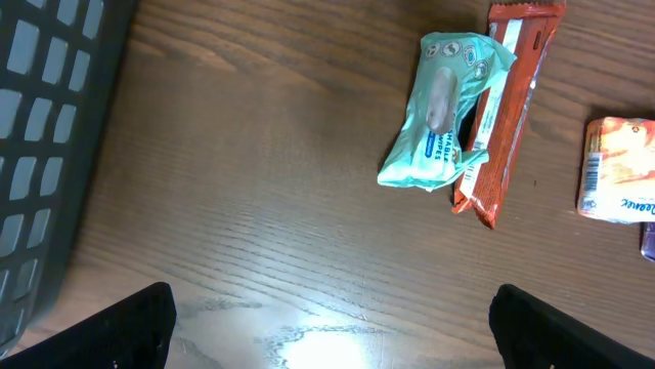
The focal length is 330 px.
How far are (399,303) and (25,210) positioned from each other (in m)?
0.268

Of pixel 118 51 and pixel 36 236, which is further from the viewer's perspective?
pixel 118 51

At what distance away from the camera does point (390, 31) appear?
262mm

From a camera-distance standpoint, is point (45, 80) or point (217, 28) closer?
point (45, 80)

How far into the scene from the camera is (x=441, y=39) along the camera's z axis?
0.751 ft

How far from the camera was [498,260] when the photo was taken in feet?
0.888

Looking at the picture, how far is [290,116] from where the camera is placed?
26.6 centimetres

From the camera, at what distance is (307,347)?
0.903 ft

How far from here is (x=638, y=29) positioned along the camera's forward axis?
260mm

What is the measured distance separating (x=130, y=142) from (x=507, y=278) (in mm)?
327

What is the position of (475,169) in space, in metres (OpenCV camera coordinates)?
(0.105, -0.011, 0.240)

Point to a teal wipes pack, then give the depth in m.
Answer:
(440, 114), 0.222 m

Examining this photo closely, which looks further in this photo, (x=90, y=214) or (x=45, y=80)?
(x=90, y=214)

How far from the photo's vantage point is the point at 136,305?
3.21 inches

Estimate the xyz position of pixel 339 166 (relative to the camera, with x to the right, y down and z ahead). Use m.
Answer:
(0.007, -0.015, 0.268)

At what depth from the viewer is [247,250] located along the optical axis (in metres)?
0.272

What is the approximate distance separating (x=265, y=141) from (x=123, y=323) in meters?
0.203

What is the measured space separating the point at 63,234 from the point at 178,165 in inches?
3.88

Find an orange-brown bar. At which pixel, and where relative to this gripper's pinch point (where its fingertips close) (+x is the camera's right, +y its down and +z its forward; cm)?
[507, 103], offset (12.6, -9.2, 13.8)
